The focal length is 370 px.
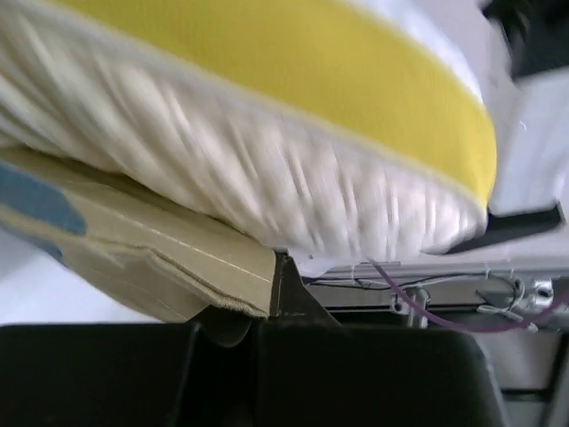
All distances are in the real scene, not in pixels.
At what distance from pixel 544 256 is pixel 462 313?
0.731 feet

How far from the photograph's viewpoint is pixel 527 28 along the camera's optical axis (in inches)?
5.79

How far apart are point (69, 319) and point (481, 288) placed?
84.9 centimetres

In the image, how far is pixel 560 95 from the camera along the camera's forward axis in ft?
0.665

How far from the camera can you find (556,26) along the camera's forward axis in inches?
5.66

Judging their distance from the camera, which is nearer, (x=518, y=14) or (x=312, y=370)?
(x=312, y=370)

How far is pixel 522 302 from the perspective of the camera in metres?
0.831

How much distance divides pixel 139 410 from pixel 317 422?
1.4 cm

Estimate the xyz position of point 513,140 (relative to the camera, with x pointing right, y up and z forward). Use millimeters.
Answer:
(157, 50, 250)

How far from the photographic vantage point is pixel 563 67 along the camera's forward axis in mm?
163

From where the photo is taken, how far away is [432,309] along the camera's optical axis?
89.1 centimetres

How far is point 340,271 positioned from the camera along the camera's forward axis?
0.921 metres

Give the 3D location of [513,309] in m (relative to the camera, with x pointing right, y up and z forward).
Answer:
(0.530, -0.222, 0.834)

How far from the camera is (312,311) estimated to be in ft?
0.289

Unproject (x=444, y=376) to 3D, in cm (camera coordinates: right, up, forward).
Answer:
(1.4, -1.4, 3.1)

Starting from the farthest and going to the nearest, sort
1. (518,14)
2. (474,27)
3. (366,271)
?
(366,271), (474,27), (518,14)

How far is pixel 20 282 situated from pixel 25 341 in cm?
29.1

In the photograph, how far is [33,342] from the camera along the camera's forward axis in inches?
1.31

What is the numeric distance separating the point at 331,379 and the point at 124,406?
0.017m

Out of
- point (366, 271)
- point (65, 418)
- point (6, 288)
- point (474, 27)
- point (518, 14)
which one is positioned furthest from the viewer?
point (366, 271)

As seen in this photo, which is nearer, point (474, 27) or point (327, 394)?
point (327, 394)

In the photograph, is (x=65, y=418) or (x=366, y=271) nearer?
(x=65, y=418)

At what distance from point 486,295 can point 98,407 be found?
97.5cm
